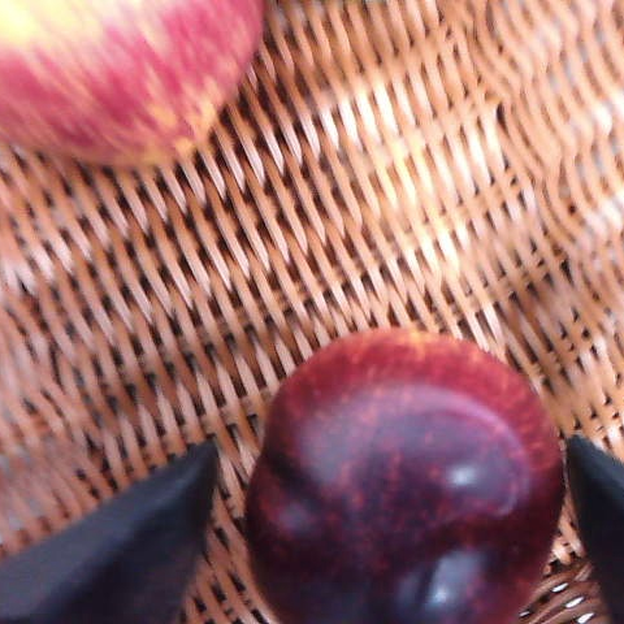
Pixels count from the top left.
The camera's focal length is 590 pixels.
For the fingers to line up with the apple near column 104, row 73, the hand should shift 5.0 cm left.
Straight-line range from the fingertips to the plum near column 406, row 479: 3.3 cm.
